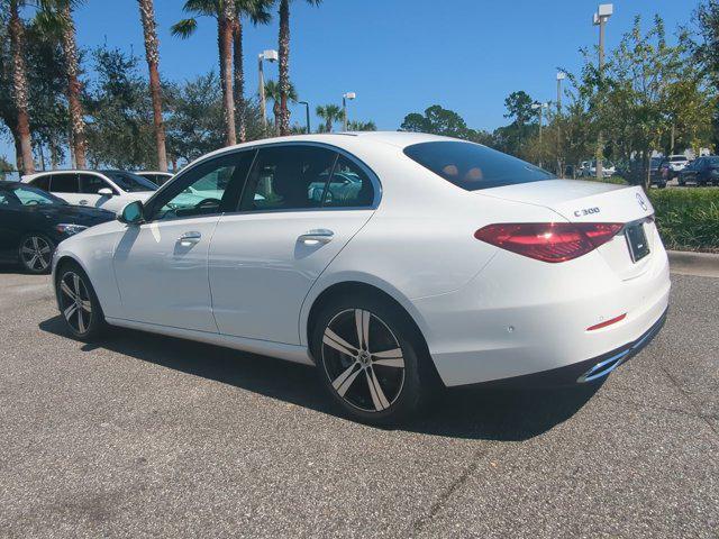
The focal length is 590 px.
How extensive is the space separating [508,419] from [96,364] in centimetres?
323

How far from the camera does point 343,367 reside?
3.40 m

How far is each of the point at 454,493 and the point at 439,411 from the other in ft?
2.85

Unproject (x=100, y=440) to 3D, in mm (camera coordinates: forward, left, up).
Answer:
(3355, 1469, -972)

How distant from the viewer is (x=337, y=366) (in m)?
3.42

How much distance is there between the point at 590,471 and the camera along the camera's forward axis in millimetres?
2805

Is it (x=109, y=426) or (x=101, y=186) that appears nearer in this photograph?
(x=109, y=426)

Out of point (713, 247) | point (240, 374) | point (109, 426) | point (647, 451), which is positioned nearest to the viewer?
point (647, 451)

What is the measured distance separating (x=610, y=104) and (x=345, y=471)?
996 cm

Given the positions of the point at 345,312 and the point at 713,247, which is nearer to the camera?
the point at 345,312

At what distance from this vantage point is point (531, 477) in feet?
9.07

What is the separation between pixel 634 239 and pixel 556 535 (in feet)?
5.29

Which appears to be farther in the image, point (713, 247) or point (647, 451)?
point (713, 247)

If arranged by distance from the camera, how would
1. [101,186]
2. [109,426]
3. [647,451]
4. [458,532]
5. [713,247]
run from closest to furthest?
1. [458,532]
2. [647,451]
3. [109,426]
4. [713,247]
5. [101,186]

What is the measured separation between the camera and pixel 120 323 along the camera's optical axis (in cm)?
480

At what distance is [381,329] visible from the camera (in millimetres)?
3176

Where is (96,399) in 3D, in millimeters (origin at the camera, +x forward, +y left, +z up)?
(3977, 1772, -873)

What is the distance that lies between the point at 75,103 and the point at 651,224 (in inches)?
732

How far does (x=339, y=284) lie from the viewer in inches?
129

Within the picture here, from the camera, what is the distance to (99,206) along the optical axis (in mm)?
11828

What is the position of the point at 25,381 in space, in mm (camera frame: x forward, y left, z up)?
(4379, 2475, -828)

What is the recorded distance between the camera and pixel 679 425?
10.7 feet

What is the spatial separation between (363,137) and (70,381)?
2.79 m
